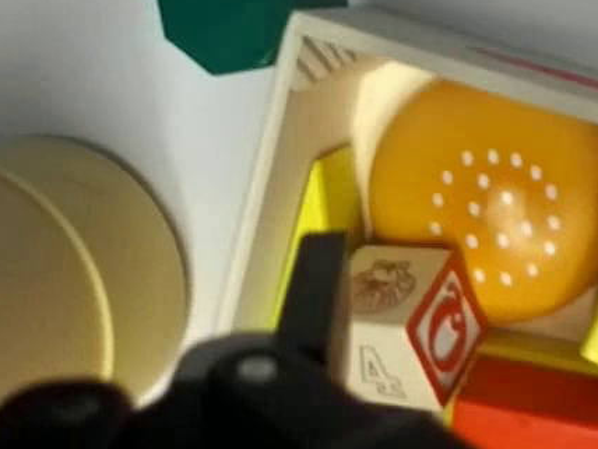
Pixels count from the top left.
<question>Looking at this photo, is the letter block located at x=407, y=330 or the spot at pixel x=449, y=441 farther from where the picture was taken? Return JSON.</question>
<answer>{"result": "letter block located at x=407, y=330"}</answer>
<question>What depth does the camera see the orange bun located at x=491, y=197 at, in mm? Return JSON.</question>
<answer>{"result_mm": 250}</answer>
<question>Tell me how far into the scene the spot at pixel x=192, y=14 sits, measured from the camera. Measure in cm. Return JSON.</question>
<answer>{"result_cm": 25.0}</answer>
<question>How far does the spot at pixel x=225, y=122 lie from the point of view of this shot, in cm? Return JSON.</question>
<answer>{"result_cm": 30.0}</answer>
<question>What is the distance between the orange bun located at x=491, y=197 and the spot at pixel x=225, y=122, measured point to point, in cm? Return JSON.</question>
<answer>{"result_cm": 8.8}</answer>
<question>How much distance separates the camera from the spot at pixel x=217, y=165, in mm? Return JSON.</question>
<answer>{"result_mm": 303}</answer>
